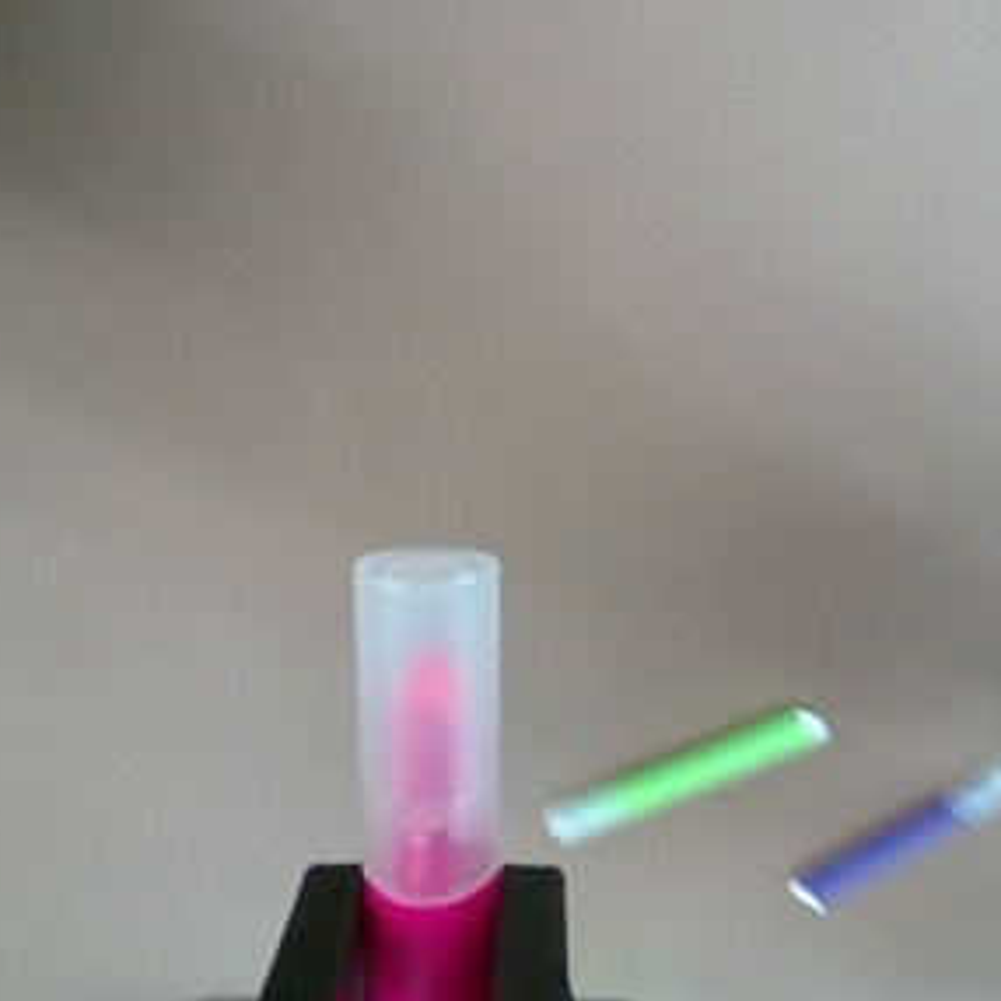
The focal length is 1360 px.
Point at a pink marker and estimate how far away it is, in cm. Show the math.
Location: (421, 600)
Edge pixels: (365, 903), (495, 903)
Size in pixels = 495 - 365 = 130 px
Real size ≈ 1.4 cm
Depth = focal length × real size / size in pixels = 1360 × 1.4 / 130 = 14.6 cm
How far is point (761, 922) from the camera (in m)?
0.826
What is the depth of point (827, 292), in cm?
47.4
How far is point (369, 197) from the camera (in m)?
0.398
